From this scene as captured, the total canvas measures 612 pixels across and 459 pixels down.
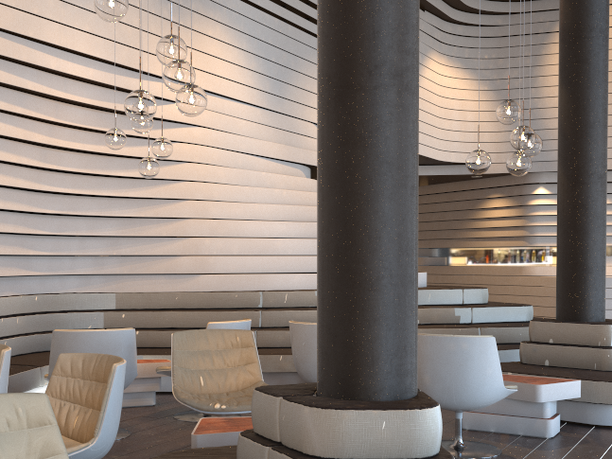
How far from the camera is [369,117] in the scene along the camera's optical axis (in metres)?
3.01

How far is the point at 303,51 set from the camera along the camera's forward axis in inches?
397

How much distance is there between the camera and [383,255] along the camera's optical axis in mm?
3002

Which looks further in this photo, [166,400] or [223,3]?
[223,3]

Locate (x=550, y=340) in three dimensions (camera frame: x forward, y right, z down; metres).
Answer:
(6.90, 1.97, 0.90)

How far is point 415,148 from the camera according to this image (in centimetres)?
311

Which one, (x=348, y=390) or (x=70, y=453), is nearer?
(x=348, y=390)

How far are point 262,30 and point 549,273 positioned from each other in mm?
8511

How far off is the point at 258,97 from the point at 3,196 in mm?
3476

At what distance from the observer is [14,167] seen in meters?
6.52

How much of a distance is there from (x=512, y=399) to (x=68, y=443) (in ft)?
10.9

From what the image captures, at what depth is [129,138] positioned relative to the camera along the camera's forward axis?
7544mm

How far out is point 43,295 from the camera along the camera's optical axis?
742 cm

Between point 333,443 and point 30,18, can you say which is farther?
point 30,18

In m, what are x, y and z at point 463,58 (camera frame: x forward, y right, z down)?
(14.90, 2.69, -2.92)

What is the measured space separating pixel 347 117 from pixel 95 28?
4.41 meters

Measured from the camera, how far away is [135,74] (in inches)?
290

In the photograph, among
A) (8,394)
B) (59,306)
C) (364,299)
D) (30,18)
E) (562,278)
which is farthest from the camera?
(59,306)

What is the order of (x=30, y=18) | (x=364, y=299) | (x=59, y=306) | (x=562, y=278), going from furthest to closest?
(x=59, y=306), (x=562, y=278), (x=30, y=18), (x=364, y=299)

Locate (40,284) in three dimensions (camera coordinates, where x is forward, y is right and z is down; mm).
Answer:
(7434, -2428, 497)

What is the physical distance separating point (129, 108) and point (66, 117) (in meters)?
2.85

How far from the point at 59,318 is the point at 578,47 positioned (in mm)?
5014

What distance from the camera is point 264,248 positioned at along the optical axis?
8.46 meters
